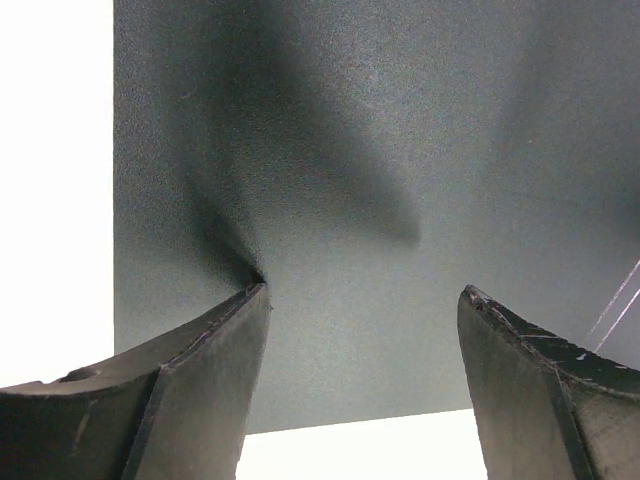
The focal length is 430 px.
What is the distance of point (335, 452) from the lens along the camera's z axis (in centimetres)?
22.9

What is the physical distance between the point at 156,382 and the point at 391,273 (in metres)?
0.108

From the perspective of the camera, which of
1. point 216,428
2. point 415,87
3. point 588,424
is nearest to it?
point 588,424

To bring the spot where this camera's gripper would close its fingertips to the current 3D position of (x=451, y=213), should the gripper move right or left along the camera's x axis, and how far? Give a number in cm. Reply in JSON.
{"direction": "right", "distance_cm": 3.6}

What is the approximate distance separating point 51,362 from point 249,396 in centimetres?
6.8

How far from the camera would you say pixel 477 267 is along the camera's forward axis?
0.178 m

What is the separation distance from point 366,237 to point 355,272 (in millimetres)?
15

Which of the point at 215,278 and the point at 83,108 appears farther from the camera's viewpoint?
the point at 215,278

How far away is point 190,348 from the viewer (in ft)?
0.301

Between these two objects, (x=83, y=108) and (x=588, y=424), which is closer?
(x=588, y=424)

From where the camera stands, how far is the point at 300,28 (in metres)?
0.110

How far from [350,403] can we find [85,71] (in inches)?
6.75

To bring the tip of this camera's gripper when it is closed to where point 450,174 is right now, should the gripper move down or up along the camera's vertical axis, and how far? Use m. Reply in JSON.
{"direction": "up", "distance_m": 0.042}

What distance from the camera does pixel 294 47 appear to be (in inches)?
4.43

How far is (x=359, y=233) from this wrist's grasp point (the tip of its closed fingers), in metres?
0.022

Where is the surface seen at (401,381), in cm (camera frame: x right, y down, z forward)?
(4.0, 7.0, 21.0)

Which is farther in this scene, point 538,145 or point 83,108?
point 538,145

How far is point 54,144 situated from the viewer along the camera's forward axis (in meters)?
0.112

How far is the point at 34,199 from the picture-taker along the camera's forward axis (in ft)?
0.386

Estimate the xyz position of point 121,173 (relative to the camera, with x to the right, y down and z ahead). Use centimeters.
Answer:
(-5.3, -1.8, 12.0)

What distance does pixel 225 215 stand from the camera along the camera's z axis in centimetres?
13.5

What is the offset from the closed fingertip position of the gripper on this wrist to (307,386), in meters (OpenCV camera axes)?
(-0.018, 0.045, 0.043)

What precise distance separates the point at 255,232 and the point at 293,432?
0.116m

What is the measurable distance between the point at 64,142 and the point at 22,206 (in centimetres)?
2.2

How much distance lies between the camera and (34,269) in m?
0.128

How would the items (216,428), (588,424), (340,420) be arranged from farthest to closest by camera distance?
(340,420)
(216,428)
(588,424)

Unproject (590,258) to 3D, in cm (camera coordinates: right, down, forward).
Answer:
(12.9, 0.9, 19.5)
